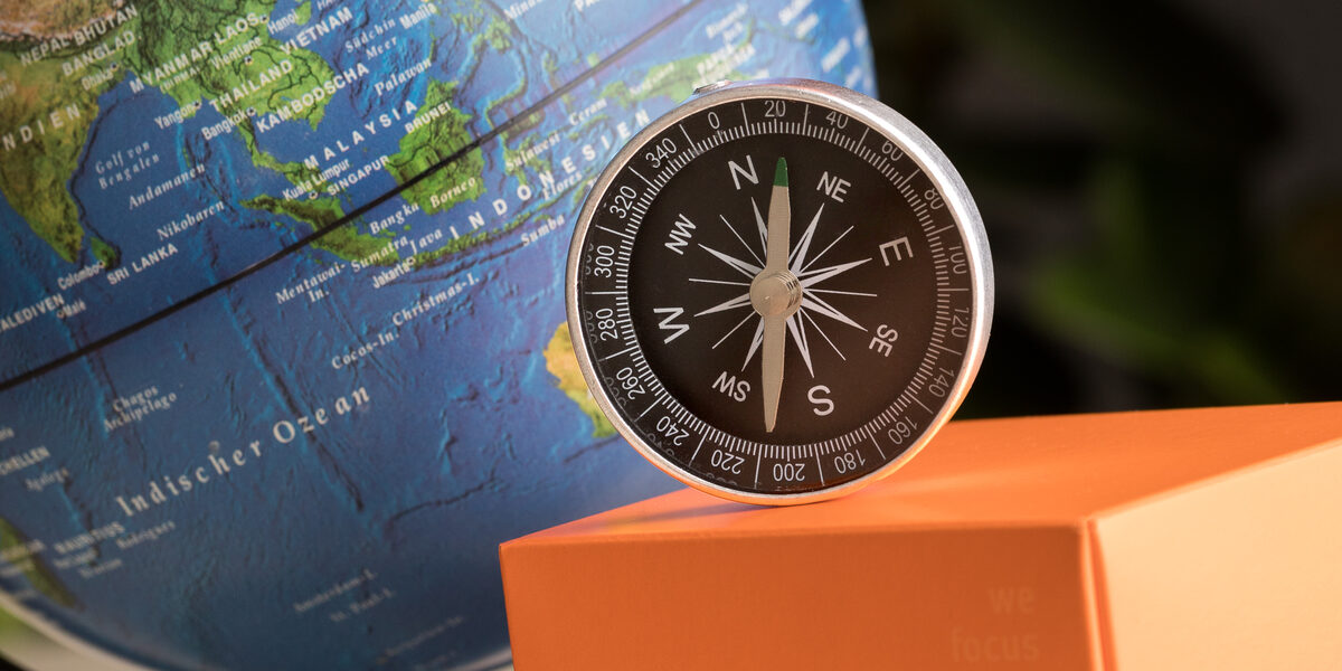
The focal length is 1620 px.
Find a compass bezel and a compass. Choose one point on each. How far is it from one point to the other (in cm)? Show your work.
Compass bezel: at (924, 163), depth ~ 16.7 cm
Compass: at (780, 293), depth ~ 17.4 cm
Difference in the image plane ~ 1.9 cm
Depth difference = 17.4 - 16.7 = 0.7 cm
Distance = sqrt(difference in the image plane**2 + depth difference**2) = sqrt(1.9**2 + 0.7**2) = 2.0 cm
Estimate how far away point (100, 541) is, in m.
0.19
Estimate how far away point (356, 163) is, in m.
0.18
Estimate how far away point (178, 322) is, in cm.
18.4
